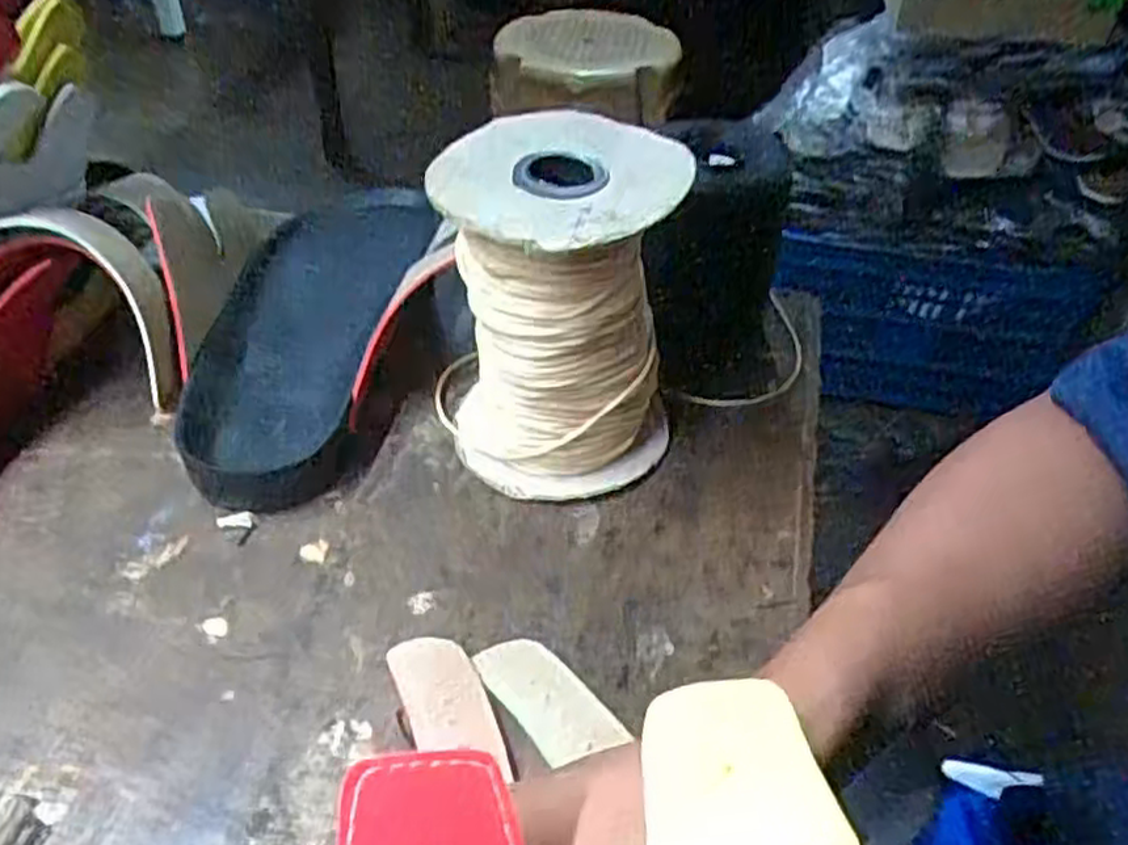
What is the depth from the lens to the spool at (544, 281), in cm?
39.7
